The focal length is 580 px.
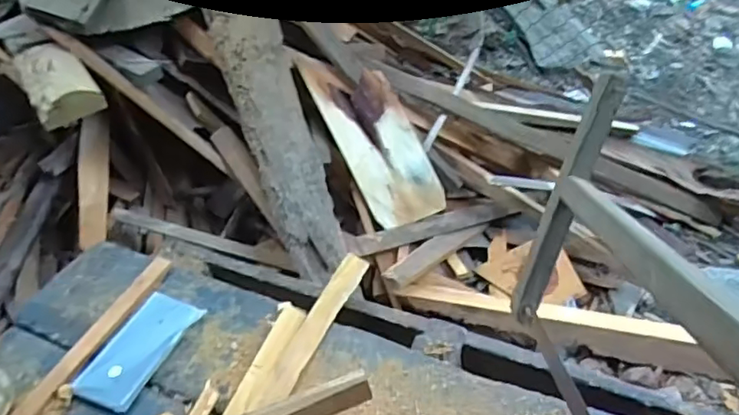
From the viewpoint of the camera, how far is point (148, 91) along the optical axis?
1.455 meters

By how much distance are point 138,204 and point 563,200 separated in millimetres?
1364

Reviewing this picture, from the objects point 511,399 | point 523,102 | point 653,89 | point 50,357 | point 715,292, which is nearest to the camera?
point 715,292

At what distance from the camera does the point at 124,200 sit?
1.653 metres

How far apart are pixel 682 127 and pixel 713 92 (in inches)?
9.39

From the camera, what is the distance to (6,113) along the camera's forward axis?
1.688 metres

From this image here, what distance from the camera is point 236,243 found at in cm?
161.5

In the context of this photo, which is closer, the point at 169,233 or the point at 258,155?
the point at 258,155

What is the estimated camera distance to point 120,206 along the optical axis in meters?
1.645

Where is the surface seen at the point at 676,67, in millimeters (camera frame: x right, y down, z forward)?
(1171, -534, 2217)

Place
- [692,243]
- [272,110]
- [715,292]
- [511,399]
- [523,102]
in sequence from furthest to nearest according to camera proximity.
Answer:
[523,102] > [692,243] > [272,110] > [511,399] > [715,292]

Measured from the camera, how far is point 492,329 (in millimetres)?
1358

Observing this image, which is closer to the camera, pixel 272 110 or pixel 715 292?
pixel 715 292

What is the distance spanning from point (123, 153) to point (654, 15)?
222.3 centimetres

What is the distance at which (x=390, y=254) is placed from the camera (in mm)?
1445

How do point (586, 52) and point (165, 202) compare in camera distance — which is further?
point (586, 52)

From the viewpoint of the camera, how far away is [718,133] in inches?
75.94

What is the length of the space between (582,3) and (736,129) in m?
0.939

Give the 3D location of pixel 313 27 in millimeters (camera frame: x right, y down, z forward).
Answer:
(-142, -454, 1467)

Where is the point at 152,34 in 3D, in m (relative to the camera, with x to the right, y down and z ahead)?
(-0.563, -0.449, 1.510)

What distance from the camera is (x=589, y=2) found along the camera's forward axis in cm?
263.8

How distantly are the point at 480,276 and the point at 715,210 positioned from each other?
0.660 m

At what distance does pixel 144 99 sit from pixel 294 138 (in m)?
0.396
